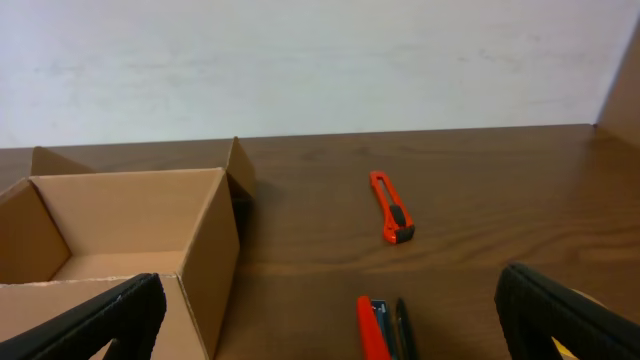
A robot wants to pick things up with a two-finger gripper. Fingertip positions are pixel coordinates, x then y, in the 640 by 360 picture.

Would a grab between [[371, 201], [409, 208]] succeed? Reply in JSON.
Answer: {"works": true}

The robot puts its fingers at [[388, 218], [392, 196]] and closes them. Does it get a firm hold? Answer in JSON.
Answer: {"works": false, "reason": "too_narrow"}

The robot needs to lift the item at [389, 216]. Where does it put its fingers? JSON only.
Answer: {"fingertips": [[371, 204], [408, 204]]}

